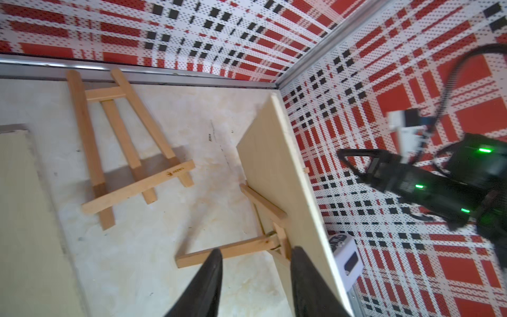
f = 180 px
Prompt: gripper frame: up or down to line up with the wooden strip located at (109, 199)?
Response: You'd move down.

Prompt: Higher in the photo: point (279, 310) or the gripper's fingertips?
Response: In the photo, the gripper's fingertips appear higher than point (279, 310).

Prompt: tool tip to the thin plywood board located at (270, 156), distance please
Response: 17.0 centimetres from the fingertips.

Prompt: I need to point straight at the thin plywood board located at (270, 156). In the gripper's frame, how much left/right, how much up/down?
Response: Shift 2.0 centimetres right and 2.8 centimetres down.

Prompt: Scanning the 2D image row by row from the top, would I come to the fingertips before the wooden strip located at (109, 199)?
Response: No.

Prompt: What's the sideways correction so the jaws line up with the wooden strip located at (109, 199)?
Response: About 24.8 centimetres left.

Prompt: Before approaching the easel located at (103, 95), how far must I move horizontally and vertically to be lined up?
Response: Shift it 29.8 centimetres left and 3.2 centimetres up.

